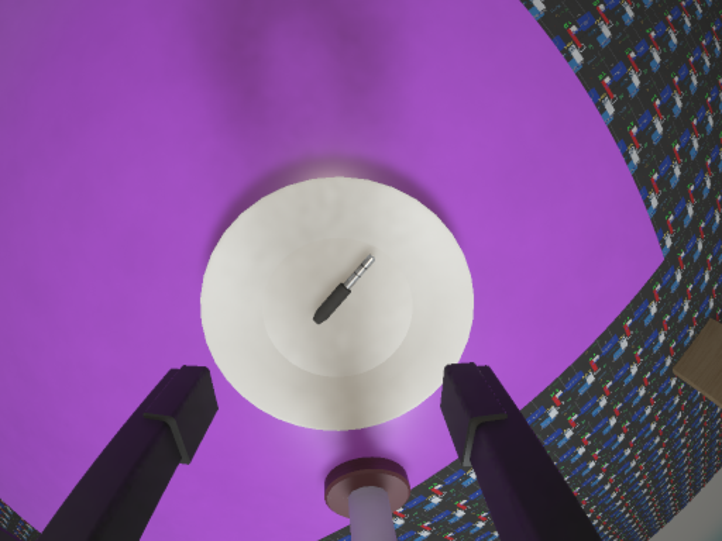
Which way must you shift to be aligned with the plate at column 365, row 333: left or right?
Right.
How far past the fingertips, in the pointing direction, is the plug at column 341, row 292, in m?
0.149 m.
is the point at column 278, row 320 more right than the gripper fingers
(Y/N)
N.
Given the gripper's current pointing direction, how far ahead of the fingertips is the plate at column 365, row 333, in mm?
162 mm.
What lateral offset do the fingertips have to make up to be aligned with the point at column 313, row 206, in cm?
Left by 1.7 cm.
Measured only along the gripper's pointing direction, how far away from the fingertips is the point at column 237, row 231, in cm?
13.7 cm.
